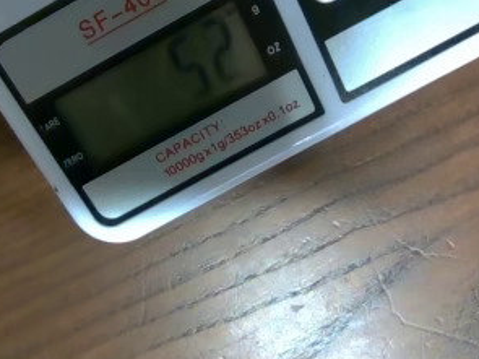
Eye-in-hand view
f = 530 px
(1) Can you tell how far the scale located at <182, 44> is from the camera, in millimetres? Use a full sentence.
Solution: The distance from the camera to the scale located at <182, 44> is 132 mm.
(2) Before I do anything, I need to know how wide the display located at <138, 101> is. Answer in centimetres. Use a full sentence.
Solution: Measured across, the display located at <138, 101> comes to 2.1 cm.
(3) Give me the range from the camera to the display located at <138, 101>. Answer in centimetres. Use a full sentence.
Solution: The range from the camera to the display located at <138, 101> is 13.6 cm.
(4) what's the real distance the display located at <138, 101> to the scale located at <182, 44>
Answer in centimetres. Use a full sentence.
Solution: The display located at <138, 101> and the scale located at <182, 44> sit about 1.8 cm from each other.
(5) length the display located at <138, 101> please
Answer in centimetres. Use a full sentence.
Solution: Lengthwise, the display located at <138, 101> comes in at around 5.2 cm.
